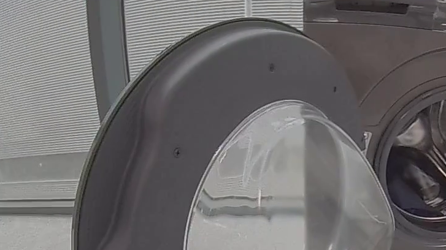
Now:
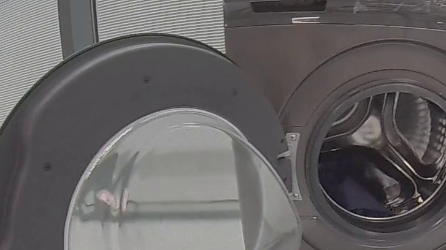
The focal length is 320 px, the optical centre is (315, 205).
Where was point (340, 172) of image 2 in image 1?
[386, 172]
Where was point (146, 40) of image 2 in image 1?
[262, 25]
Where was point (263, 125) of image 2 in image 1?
[351, 122]
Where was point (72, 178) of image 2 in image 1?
[199, 166]
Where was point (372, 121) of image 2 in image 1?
[418, 123]
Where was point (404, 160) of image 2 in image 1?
[445, 162]
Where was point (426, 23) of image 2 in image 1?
out of view
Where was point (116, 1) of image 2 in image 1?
out of view
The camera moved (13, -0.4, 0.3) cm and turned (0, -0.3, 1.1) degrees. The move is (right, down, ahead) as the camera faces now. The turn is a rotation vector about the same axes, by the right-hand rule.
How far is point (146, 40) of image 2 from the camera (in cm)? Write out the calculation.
In image 1: (262, 25)
Lens distortion: too large to triangulate
Estimated depth: about 28.6 cm
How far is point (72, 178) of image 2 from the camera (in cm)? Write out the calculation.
In image 1: (199, 166)
Lens distortion: too large to triangulate
Estimated depth: about 25.1 cm
